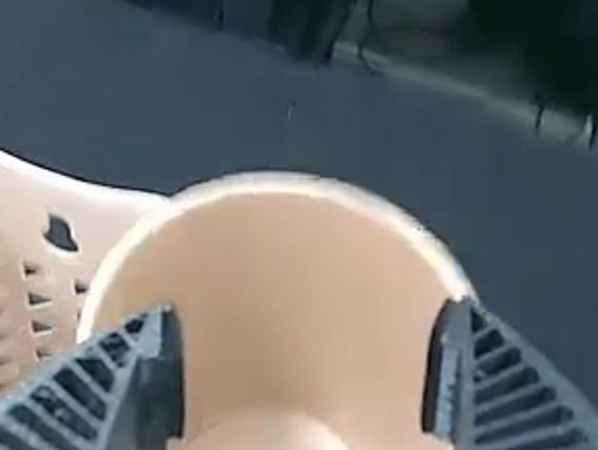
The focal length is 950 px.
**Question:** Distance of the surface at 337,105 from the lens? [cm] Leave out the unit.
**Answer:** 43.0

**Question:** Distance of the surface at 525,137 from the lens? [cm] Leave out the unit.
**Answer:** 43.4

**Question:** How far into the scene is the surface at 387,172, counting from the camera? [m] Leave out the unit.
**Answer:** 0.416

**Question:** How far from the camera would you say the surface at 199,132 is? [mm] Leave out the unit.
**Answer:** 412

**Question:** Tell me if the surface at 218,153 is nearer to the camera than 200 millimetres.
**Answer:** no

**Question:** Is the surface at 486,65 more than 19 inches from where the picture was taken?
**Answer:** yes

